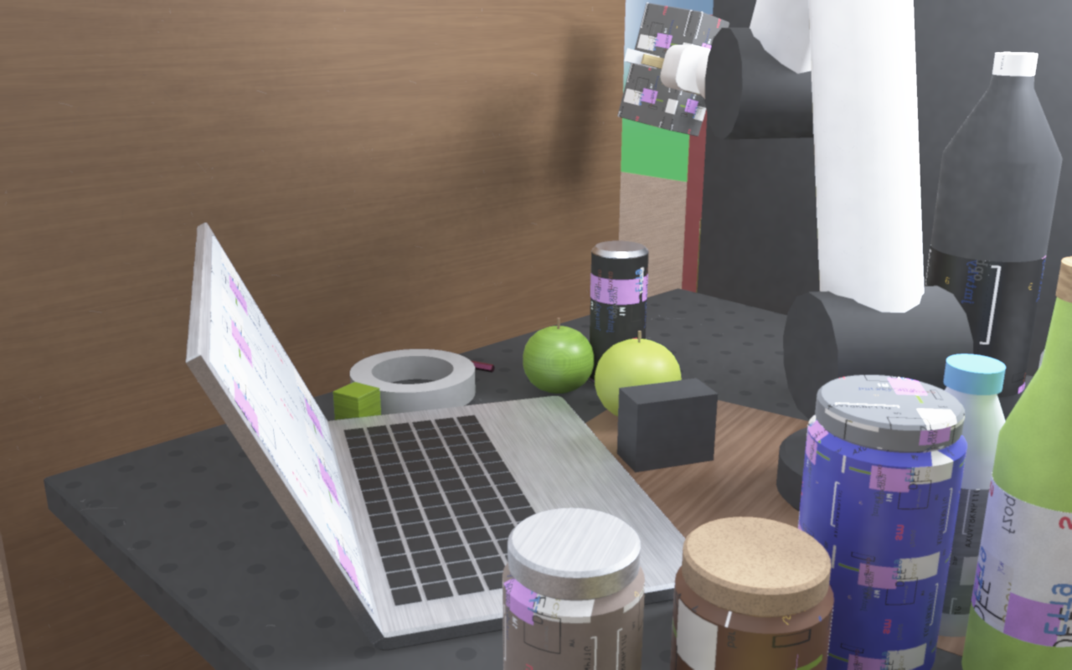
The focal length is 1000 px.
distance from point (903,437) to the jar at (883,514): 41 mm
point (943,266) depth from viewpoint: 816 mm
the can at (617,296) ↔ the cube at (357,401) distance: 252 mm
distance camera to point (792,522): 705 mm
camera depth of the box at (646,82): 1118 mm
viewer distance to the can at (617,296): 912 mm
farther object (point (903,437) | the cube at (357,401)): The cube at (357,401)
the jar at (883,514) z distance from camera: 496 mm
